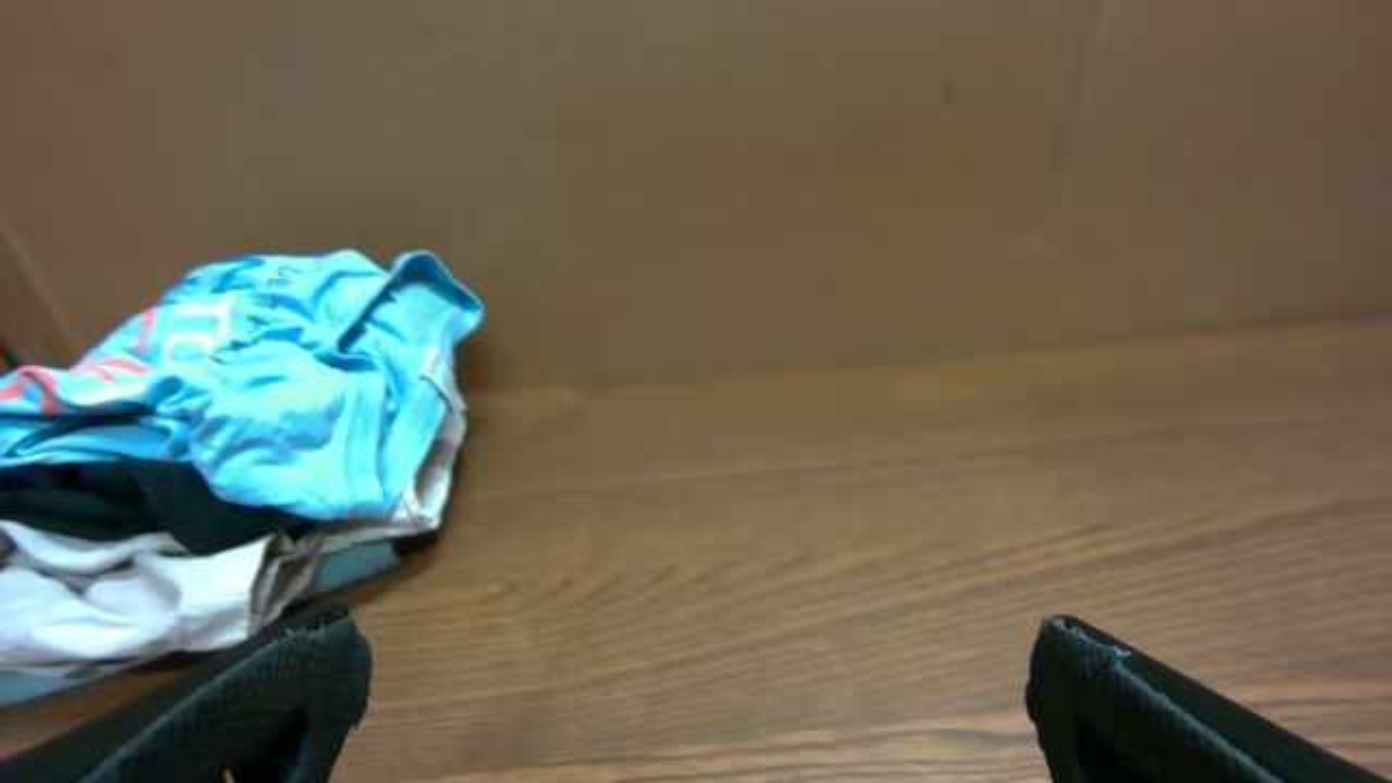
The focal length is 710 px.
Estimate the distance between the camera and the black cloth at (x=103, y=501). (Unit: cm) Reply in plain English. Looking through the camera, the black cloth at (x=103, y=501) is about 35.8 cm away.
